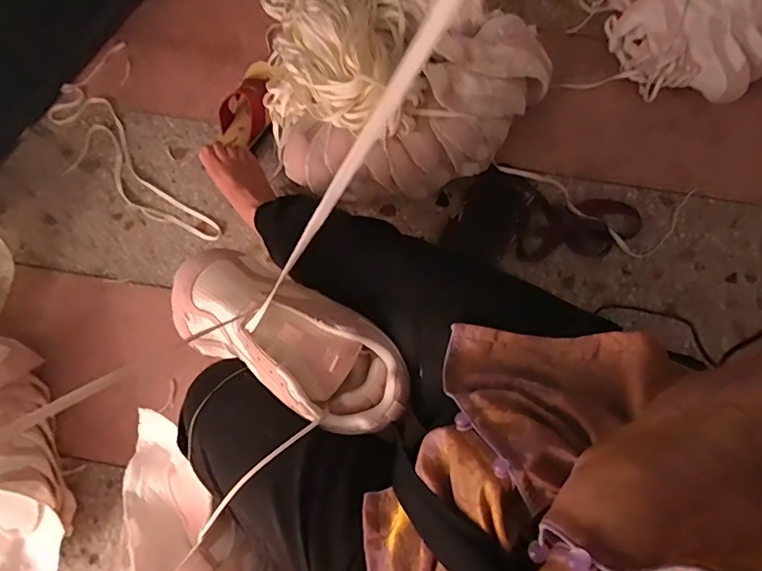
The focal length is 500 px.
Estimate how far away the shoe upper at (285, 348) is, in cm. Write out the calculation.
Edges: (178, 268), (405, 410)
Actual span ≈ 25.1 cm
Apparent span = √((405 − 178)² + (410 − 268)²) = 268 px
Depth = focal length × actual span ÷ apparent span = 500 × 25.1 ÷ 268 = 46.8 cm
